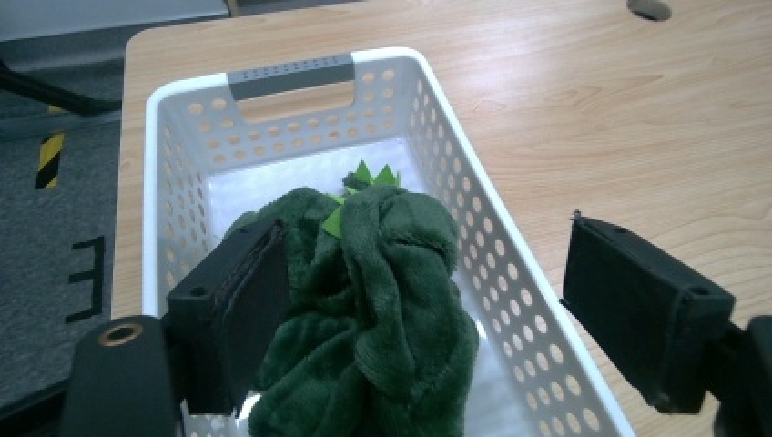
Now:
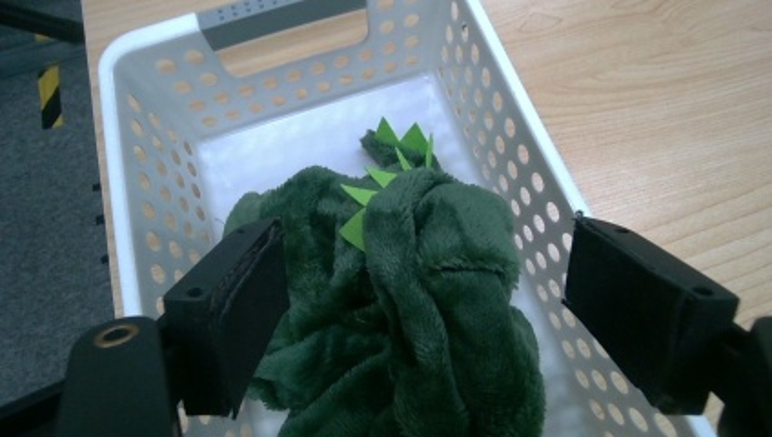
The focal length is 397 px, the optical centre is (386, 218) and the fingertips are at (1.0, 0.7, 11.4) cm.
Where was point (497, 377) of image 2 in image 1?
[436, 323]
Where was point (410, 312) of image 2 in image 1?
[371, 272]
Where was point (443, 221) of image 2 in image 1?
[399, 209]
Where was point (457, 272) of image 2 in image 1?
[408, 245]
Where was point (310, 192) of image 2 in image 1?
[300, 203]
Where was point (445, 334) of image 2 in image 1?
[397, 290]
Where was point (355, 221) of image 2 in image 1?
[335, 215]
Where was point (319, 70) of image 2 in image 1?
[314, 125]
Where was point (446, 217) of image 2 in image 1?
[402, 207]
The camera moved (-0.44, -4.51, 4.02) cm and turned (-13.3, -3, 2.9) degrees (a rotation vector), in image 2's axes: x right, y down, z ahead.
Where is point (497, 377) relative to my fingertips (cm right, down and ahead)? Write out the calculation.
Same point in image 1: (436, 323)
Lens distortion: small
With the camera's turn undone = (436, 323) rotated by (13.3, 3, -2.9) degrees = (458, 226)
Shift in y = 226 − 377 = -151 px
Pixels from centre = 226 − 218 = 8 px
Depth = (focal length × move down − pixels from centre × move ahead) / shift = (397 × (-4.51) − 8 × 4.02) / (-151) = (-1790.47 − 32.16) / (-151) = -1822.63 / (-151) = 12.1 cm
Right of the camera = (x − centre x) × depth / focal length = (497 − 386) × 12.1 / 397 = 3.4 cm
Down from the camera = (y − centre y) × depth / focal length = (377 − 218) × 12.1 / 397 = 4.8 cm
From the fingertips = (right, down, depth) − fingertips = (3.4, 4.8, 12.1) − (1.0, 0.7, 11.4) = (2.4, 4.1, 0.7) cm
Is that point where the fingertips would close? no
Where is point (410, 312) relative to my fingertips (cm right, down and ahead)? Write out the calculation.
Same point in image 1: (371, 272)
Lens distortion: small
With the camera's turn undone = (371, 272) rotated by (13.3, 3, -2.9) degrees = (392, 180)
Shift in y = 180 − 312 = -132 px
Pixels from centre = 180 − 218 = -38 px
Depth = (focal length × move down − pixels from centre × move ahead) / shift = (397 × (-4.51) − (-38) × 4.02) / (-132) = (-1790.47 − (-152.76)) / (-132) = -1637.71 / (-132) = 12.4 cm
Right of the camera = (x − centre x) × depth / focal length = (410 − 386) × 12.4 / 397 = 0.7 cm
Down from the camera = (y − centre y) × depth / focal length = (312 − 218) × 12.4 / 397 = 2.9 cm
From the fingertips = (right, down, depth) − fingertips = (0.7, 2.9, 12.4) − (1.0, 0.7, 11.4) = (-0.3, 2.2, 1.0) cm
Is that point where the fingertips would close? no
